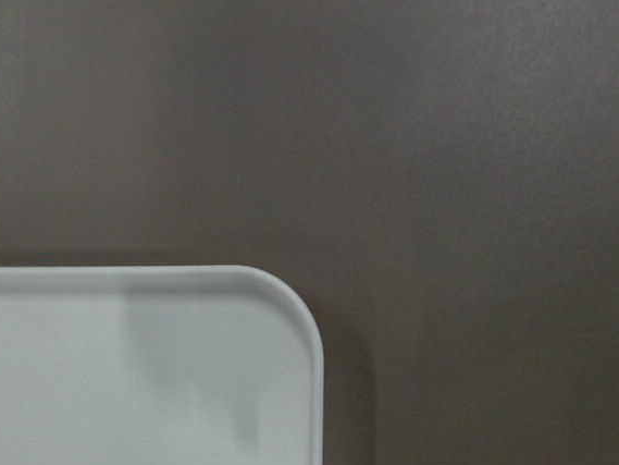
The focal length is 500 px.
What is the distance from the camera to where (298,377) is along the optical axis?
19.1cm

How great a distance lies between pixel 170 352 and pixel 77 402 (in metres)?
0.047

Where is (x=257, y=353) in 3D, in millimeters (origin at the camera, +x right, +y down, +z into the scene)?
(-20, 47, 197)

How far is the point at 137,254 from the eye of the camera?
21.7 cm

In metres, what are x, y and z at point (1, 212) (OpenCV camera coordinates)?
(-0.143, -0.009, 0.236)

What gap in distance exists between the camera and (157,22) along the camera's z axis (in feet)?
0.751

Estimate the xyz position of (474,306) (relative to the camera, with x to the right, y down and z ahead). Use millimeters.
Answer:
(61, 27, 184)

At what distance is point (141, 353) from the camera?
21.0 cm

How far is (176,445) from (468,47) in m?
0.195

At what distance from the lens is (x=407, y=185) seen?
0.638 ft

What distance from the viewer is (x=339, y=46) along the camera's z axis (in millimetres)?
208

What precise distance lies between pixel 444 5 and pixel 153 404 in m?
0.199

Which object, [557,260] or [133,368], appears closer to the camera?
[557,260]

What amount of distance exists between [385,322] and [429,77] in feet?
0.319

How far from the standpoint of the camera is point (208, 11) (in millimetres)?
224

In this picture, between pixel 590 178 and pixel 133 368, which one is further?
pixel 133 368

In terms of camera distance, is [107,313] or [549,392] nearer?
[549,392]

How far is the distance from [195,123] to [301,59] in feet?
0.175

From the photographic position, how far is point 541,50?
189mm

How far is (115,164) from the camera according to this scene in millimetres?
225

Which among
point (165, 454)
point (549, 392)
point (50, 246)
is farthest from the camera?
point (50, 246)

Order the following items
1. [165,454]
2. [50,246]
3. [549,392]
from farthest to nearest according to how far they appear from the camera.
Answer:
[50,246], [165,454], [549,392]

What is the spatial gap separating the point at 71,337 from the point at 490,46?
0.210 meters
